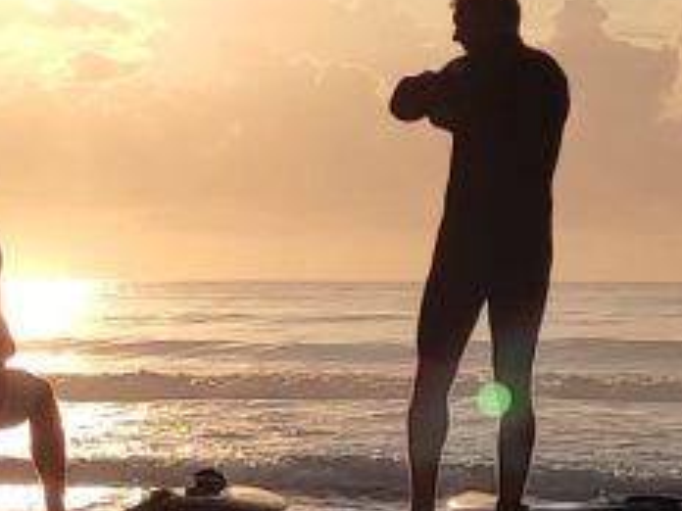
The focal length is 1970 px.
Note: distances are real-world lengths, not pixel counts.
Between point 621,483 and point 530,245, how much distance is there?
7515 mm

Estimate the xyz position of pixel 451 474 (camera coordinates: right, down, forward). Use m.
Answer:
(0.89, 1.77, 16.13)

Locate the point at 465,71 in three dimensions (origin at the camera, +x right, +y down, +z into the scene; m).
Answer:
(0.54, -0.79, 8.46)

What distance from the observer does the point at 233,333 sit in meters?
51.1

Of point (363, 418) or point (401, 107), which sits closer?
point (401, 107)

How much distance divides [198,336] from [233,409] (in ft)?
81.1

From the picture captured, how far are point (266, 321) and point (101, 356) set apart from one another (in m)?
16.7

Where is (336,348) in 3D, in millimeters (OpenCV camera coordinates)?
(-101, 1966, 42106)

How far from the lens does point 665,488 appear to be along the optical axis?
1519 cm

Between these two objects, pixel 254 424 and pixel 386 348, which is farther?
pixel 386 348

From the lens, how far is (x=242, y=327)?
54083 mm

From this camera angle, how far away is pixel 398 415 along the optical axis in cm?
2335

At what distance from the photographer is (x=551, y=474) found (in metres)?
16.3

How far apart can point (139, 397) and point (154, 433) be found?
20.0 feet

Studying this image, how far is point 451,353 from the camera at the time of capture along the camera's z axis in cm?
850

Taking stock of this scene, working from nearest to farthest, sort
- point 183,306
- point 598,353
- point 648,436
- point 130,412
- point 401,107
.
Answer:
point 401,107 → point 648,436 → point 130,412 → point 598,353 → point 183,306

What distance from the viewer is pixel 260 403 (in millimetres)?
25641

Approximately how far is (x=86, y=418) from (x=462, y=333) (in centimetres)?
1607

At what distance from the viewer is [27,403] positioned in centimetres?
865

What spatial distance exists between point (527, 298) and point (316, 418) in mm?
14617

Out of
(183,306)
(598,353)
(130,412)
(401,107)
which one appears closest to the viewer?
(401,107)

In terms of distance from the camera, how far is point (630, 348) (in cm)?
4148

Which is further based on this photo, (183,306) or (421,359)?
(183,306)
